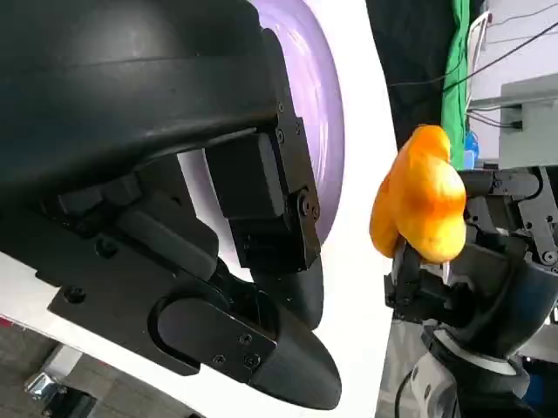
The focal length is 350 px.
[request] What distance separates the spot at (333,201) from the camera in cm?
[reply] 30.9 centimetres
